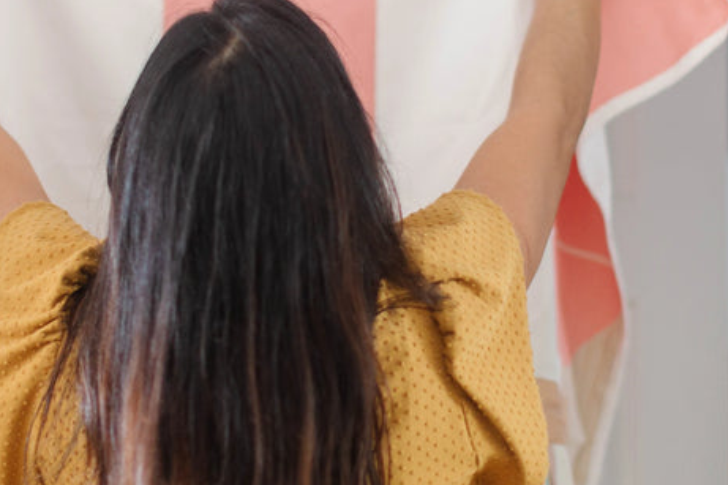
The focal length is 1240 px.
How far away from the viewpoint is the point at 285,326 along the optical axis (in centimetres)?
86

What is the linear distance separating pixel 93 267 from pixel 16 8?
480 mm

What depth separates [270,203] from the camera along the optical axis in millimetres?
855

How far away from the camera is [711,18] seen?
4.51 feet

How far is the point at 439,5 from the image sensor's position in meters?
1.37

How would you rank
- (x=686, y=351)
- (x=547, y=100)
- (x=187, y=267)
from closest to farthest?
(x=187, y=267)
(x=547, y=100)
(x=686, y=351)

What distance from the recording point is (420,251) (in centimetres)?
96

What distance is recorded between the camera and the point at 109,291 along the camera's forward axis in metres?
0.89

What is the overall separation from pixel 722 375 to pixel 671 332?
11cm

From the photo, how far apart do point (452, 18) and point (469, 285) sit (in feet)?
1.62

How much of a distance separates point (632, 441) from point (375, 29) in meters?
1.11

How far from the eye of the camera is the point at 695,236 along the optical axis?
2.20 meters

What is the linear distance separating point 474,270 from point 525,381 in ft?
0.33

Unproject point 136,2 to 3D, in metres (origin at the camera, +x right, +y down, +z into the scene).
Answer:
(-0.25, -0.26, 1.34)

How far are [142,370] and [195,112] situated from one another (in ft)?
0.59

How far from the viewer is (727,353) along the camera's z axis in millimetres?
2220

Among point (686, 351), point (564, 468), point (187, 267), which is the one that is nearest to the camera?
point (187, 267)

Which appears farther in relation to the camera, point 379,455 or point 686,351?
point 686,351

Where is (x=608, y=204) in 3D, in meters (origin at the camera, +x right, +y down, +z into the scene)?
(0.27, -0.04, 1.41)

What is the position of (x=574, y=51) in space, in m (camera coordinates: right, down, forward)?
(0.21, -0.20, 1.27)

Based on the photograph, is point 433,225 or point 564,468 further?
point 564,468

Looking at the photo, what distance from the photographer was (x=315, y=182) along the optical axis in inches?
34.2
